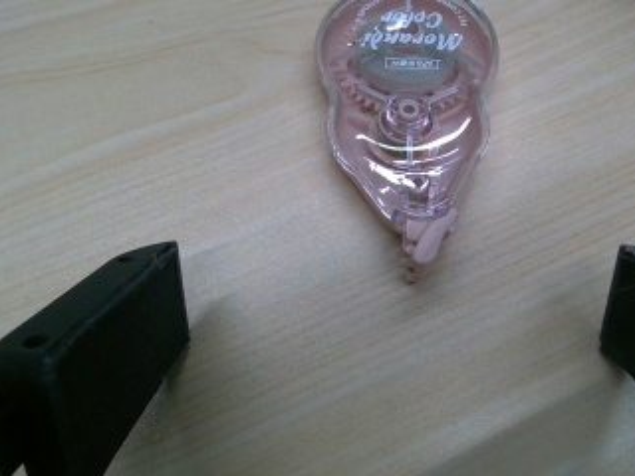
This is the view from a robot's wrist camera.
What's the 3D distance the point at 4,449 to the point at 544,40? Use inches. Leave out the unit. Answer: 6.4
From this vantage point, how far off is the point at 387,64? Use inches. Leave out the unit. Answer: 4.6
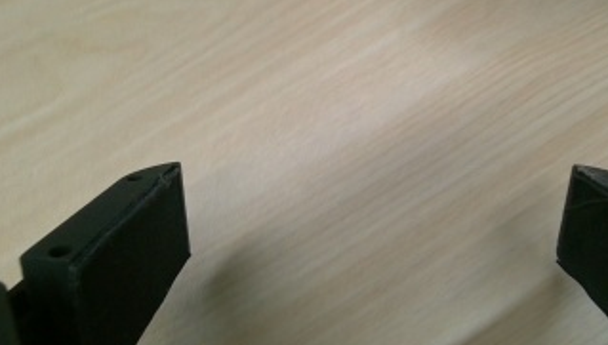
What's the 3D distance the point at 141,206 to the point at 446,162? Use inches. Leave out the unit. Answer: 3.1
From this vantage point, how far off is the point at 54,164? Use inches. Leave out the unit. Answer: 5.2
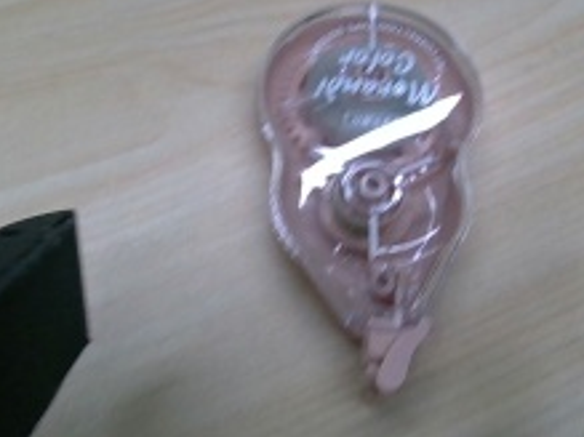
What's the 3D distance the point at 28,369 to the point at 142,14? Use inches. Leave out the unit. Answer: 4.5
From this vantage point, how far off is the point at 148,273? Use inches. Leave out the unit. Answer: 4.9
